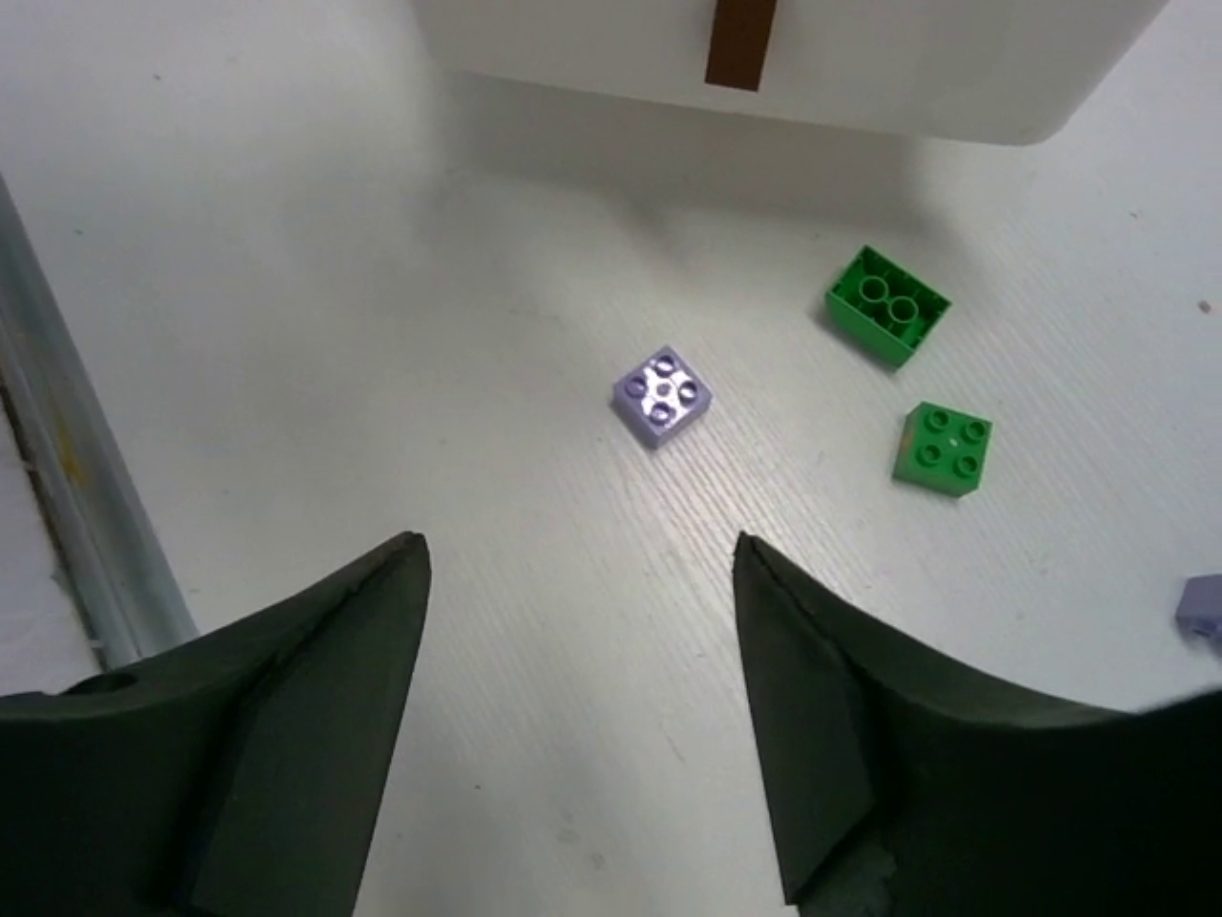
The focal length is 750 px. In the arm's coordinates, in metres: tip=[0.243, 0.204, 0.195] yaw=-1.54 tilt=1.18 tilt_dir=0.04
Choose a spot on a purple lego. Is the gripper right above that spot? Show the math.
Purple lego: at (663, 396)
Spot straight below the gripper: (601, 631)
Offset right in the picture: about 0.026 m
Offset up in the picture: about 0.099 m
Picture right, in the arm's axes = (cos(yaw), sin(yaw)) = (cos(-1.54), sin(-1.54)) = (0.031, -1.000)
Picture up, in the arm's axes = (-sin(yaw), cos(yaw)) = (1.000, 0.031)
Move = offset right * picture right + offset up * picture up = 0.026 * (0.031, -1.000) + 0.099 * (1.000, 0.031) = (0.100, -0.023) m
New position = tip + move = (0.243, 0.204) + (0.100, -0.023) = (0.343, 0.181) m
Distance to move = sqrt(0.100^2 + (-0.023)^2) = 0.103 m
Lined up (within 0.02 m)? 0.103 >= 0.02, so no
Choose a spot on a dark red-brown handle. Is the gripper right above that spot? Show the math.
Dark red-brown handle: at (739, 39)
Spot straight below the gripper: (601, 631)
Offset right in the picture: about 0.048 m
Offset up in the picture: about 0.187 m
Picture right, in the arm's axes = (cos(yaw), sin(yaw)) = (cos(-1.54), sin(-1.54)) = (0.031, -1.000)
Picture up, in the arm's axes = (-sin(yaw), cos(yaw)) = (1.000, 0.031)
Move = offset right * picture right + offset up * picture up = 0.048 * (0.031, -1.000) + 0.187 * (1.000, 0.031) = (0.188, -0.042) m
New position = tip + move = (0.243, 0.204) + (0.188, -0.042) = (0.431, 0.162) m
Distance to move = sqrt(0.188^2 + (-0.042)^2) = 0.193 m
Lined up (within 0.02 m)? 0.193 >= 0.02, so no
